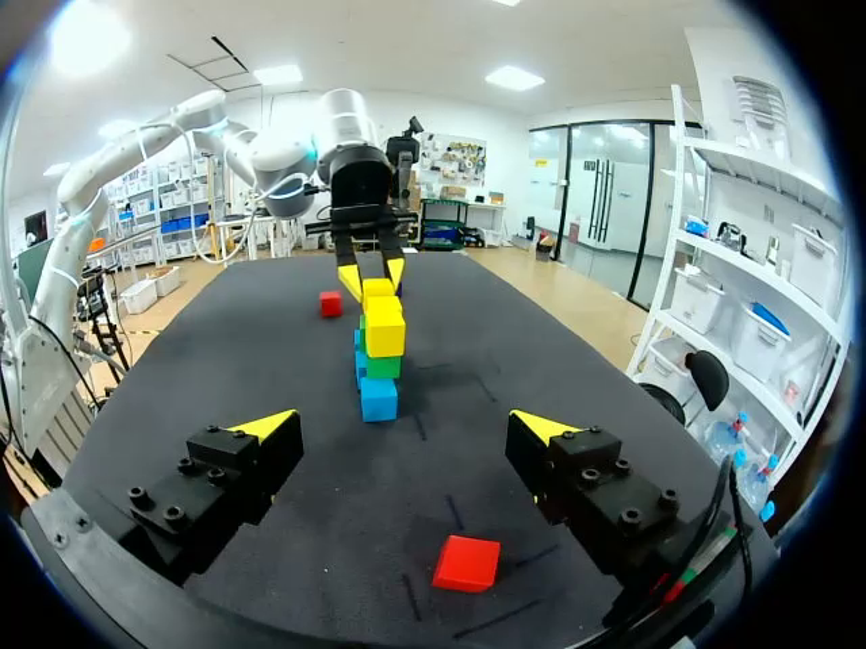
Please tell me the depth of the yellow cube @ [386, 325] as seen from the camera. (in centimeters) 22.6 centimeters.
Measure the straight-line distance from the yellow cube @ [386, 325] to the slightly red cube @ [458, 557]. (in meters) 0.174 meters.
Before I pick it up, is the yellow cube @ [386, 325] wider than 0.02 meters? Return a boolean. True
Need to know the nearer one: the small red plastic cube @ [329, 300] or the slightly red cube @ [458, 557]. The slightly red cube.
